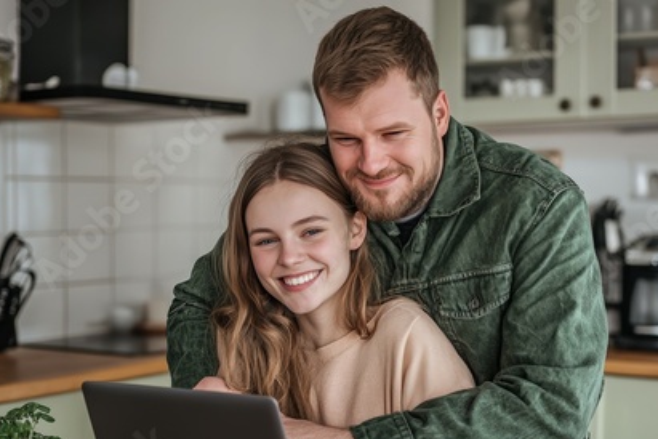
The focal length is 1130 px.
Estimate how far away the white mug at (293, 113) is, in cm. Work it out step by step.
Edge pixels: (293, 89), (293, 132)
Real size ≈ 15.1 cm
Size in the image = 132 - 89 = 43 px
Distance from the camera = focal length × real size / size in the image = 1130 × 15.1 / 43 = 396.8 cm
